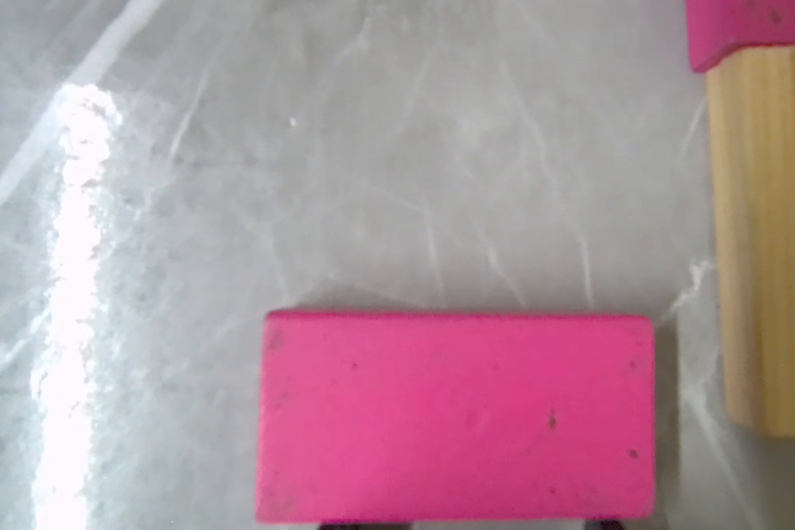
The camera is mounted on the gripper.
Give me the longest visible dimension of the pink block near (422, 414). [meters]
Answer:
0.059 m.
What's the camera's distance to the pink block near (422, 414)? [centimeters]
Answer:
8.6 cm.
